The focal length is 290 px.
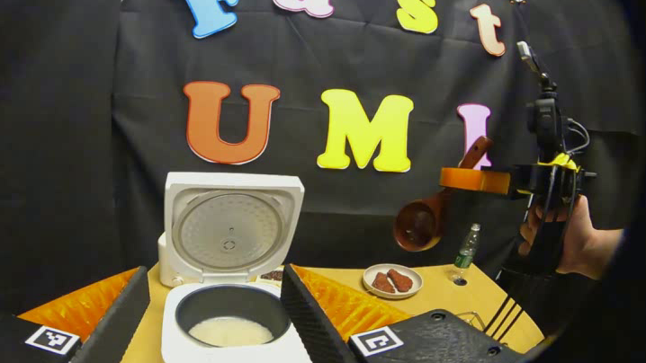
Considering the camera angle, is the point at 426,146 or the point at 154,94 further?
the point at 426,146

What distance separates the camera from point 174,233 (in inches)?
16.46

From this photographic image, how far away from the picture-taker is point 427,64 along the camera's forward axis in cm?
95.0

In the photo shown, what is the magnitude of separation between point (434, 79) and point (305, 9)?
21.45 inches

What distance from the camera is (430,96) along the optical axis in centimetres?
97.5

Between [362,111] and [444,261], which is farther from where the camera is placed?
[444,261]

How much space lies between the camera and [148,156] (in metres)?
0.796

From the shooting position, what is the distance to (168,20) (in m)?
0.724

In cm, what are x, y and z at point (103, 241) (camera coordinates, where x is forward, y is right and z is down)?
(74.1, -71.0, 26.3)

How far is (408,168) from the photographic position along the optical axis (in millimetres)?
1006

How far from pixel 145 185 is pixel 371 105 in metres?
0.827

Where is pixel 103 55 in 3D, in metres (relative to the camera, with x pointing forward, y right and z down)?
(0.618, -0.660, -0.452)

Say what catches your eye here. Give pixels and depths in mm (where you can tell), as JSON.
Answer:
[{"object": "rice cooker", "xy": [236, 345]}, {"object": "wooden spoon", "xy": [430, 214]}, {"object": "green bottle", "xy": [467, 246]}, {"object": "small plate", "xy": [391, 279], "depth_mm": 827}]

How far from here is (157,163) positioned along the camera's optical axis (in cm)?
80.9

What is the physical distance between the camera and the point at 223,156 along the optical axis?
86.5 centimetres

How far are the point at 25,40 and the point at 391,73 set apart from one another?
3.742ft

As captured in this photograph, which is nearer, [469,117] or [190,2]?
[190,2]

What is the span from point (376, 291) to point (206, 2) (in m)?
1.163
